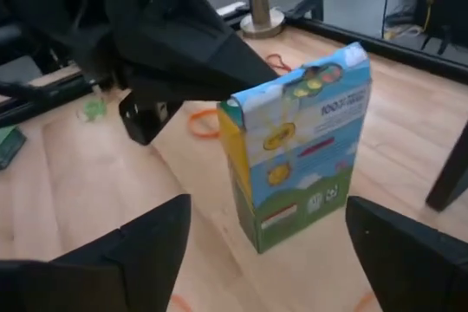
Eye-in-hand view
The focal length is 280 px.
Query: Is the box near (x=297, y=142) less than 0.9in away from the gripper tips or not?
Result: No
